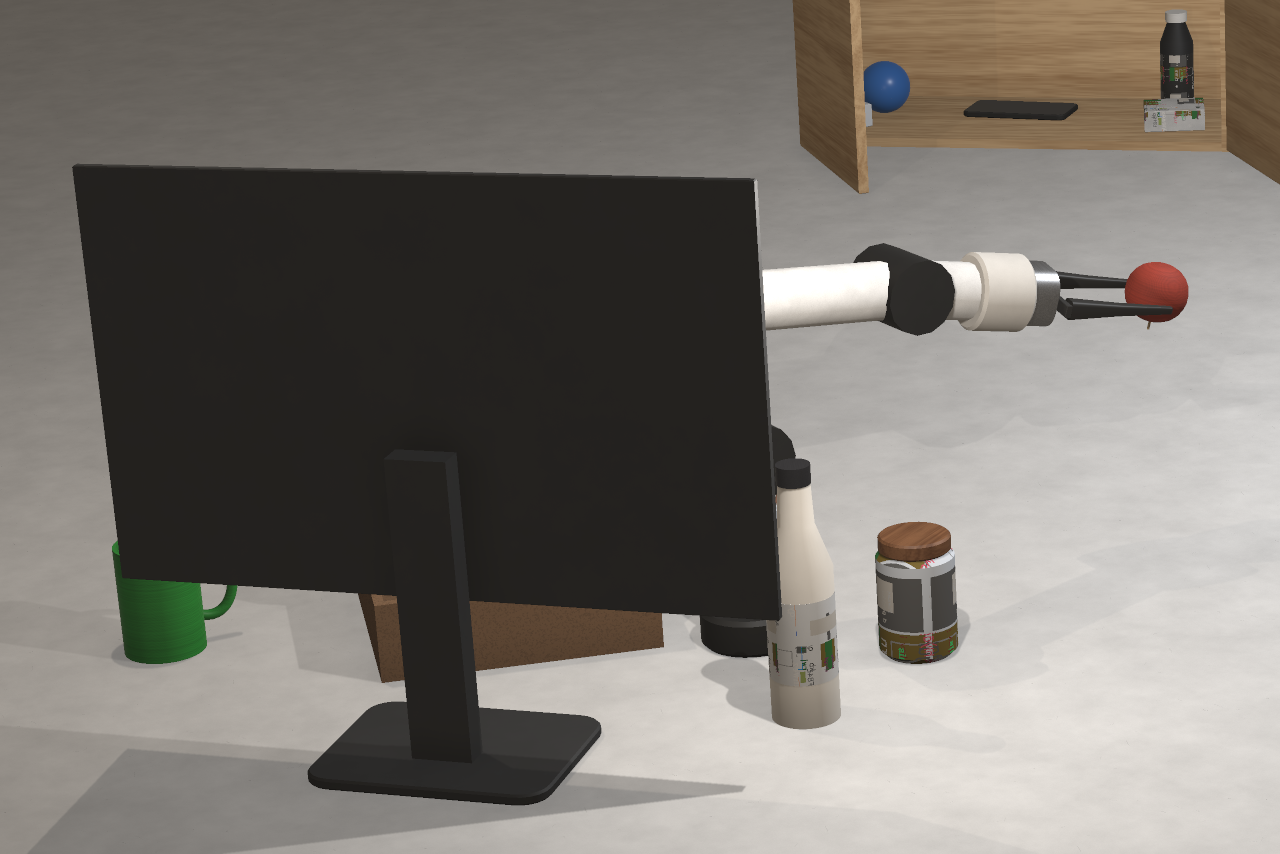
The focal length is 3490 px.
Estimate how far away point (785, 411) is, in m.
3.817
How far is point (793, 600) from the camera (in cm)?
296.1
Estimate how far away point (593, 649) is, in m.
3.184
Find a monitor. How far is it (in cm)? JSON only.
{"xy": [438, 416], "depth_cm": 288.4}
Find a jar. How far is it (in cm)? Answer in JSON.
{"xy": [916, 593], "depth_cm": 309.0}
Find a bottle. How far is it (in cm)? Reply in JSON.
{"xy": [803, 611], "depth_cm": 296.3}
